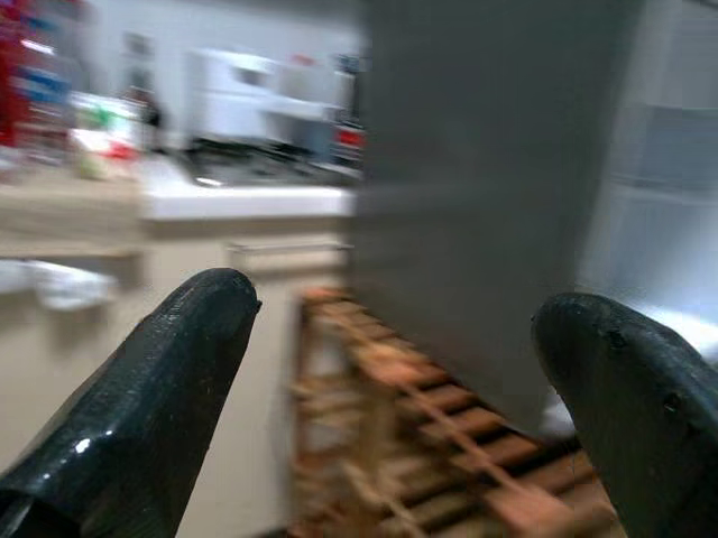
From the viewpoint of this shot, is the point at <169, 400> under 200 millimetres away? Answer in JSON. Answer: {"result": true}
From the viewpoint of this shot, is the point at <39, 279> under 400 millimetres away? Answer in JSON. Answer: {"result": false}
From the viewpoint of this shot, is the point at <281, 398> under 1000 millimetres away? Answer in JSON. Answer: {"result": true}
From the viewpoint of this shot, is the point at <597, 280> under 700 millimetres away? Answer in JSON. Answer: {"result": true}
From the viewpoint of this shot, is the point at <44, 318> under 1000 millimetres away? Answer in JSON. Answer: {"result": true}
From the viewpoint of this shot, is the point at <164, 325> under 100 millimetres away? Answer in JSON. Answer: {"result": true}
